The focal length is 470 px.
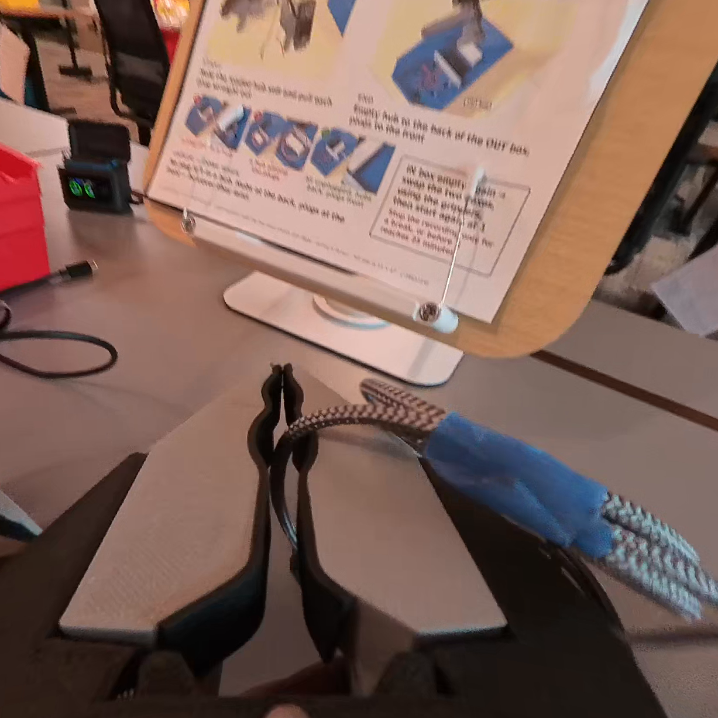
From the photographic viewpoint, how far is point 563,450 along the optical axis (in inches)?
14.30

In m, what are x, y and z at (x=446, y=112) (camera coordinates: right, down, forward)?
(0.049, -0.148, 0.324)

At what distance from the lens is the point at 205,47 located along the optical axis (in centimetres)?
37.1

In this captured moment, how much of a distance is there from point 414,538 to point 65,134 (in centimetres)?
100.4

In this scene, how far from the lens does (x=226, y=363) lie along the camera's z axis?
37.4cm

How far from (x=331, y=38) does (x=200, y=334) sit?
9.10 inches

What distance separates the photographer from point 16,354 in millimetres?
331

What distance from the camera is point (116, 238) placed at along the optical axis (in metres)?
0.52

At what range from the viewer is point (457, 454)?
0.292 feet

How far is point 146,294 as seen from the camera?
436mm

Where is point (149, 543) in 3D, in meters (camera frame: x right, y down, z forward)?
(-0.034, 0.030, 0.069)

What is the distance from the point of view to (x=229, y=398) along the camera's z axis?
0.11 meters

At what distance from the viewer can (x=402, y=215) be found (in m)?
0.33

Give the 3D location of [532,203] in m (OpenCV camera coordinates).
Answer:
(0.096, -0.086, 0.306)
